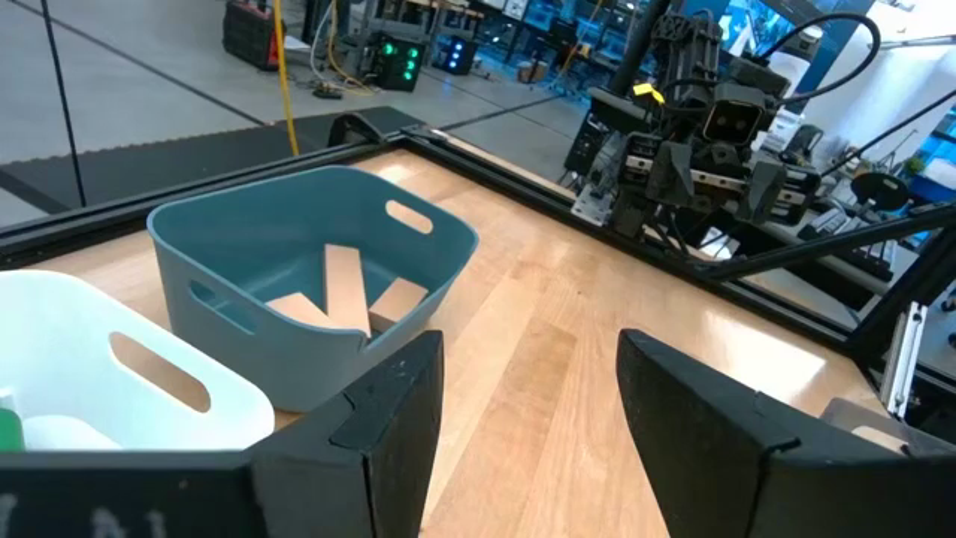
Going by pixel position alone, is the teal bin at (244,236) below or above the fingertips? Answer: The teal bin at (244,236) appears above the fingertips in the photo.
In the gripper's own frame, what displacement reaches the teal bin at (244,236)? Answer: Move the gripper 180mm left, 37mm down and 235mm forward.
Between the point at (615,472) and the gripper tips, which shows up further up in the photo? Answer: In the photo, the gripper tips appear further up.
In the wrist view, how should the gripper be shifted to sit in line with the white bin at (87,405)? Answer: Jog 200mm left and 82mm down.
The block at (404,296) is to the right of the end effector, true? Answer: no
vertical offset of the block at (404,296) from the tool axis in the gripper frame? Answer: The gripper's vertical error to the block at (404,296), expressed in its own frame, is 99mm down.
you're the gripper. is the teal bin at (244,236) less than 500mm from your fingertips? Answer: yes
